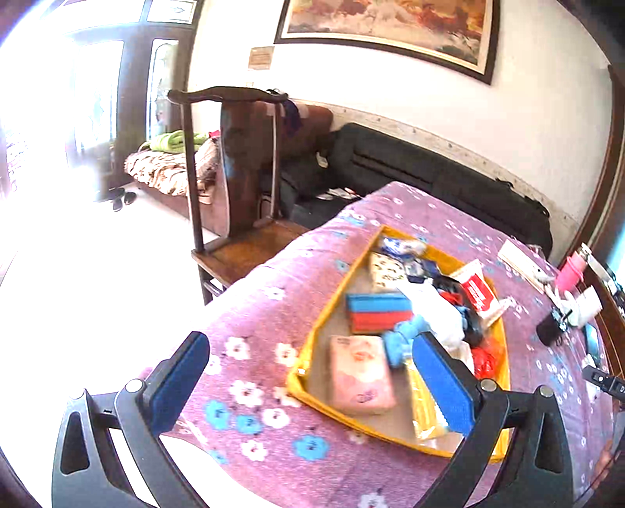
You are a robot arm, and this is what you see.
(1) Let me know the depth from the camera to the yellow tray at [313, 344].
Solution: 0.20 m
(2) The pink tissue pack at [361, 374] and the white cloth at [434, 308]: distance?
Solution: 0.12 m
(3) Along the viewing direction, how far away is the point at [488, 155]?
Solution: 1.30 m
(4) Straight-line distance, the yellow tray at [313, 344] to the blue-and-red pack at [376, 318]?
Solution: 0.09 m
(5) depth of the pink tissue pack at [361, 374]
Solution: 0.19 m
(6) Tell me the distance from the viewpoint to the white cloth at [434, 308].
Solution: 0.24 m
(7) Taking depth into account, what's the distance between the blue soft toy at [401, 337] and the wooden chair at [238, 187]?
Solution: 0.71 m
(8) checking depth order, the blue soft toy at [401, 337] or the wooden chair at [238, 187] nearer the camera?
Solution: the blue soft toy
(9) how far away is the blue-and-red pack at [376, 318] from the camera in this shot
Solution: 0.25 m
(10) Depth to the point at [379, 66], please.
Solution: 1.36 m
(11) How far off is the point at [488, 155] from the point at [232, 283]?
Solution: 1.89 m
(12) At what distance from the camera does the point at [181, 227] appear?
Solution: 1.62 m
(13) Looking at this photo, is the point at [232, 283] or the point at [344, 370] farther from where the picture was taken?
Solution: the point at [232, 283]
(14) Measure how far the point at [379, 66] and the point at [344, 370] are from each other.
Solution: 2.07 m
